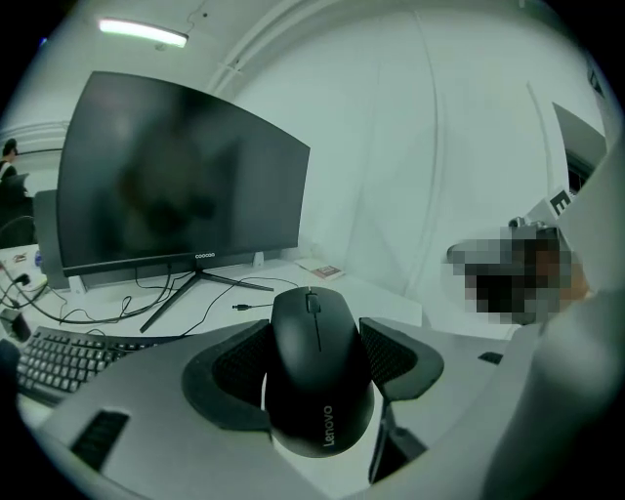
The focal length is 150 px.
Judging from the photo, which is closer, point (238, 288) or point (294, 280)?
point (238, 288)

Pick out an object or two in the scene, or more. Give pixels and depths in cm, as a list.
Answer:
- black mouse (317, 367): 6.9 cm

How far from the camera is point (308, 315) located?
0.10 meters

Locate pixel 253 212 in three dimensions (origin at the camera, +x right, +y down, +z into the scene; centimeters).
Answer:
(-15.2, -9.6, 35.3)

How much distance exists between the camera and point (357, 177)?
608 mm

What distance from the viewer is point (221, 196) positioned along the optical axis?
0.28 m

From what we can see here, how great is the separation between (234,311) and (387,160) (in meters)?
0.74

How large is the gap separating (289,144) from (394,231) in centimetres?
48.3

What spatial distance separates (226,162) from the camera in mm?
259

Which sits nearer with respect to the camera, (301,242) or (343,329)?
(343,329)

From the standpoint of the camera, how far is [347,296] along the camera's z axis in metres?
0.47

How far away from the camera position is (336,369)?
0.227 feet

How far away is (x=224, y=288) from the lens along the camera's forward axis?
1.158 feet

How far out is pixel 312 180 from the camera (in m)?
0.76

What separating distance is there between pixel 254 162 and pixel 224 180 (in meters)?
0.09

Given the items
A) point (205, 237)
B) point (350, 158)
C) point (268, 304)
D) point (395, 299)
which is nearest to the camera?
point (205, 237)

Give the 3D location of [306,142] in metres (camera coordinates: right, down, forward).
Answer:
(-0.042, -0.650, 0.769)

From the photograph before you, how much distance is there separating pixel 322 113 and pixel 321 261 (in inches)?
34.01
